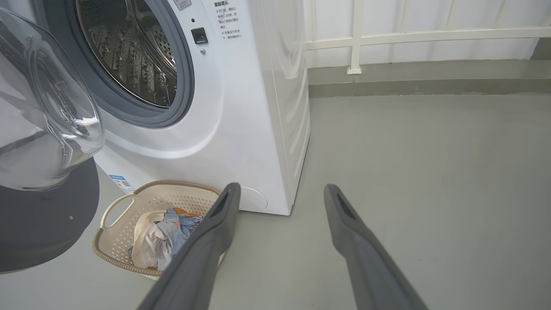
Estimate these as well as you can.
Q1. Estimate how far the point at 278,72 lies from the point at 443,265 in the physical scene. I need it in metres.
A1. It comes to 0.505 m.

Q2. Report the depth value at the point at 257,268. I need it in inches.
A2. The point at 257,268 sits about 19.2 in away.

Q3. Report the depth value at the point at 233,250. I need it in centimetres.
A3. The depth is 53.2 cm.

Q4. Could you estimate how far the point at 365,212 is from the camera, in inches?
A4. I'd estimate 21.5 in.

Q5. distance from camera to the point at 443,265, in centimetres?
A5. 42.4 cm.

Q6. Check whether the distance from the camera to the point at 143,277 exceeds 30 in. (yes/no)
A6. no

